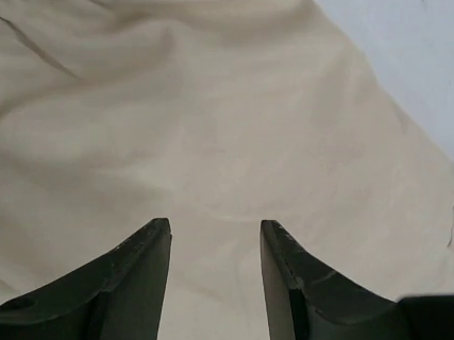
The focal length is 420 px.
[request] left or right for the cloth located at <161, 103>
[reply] left
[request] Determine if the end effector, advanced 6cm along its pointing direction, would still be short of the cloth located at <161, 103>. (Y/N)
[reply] Y
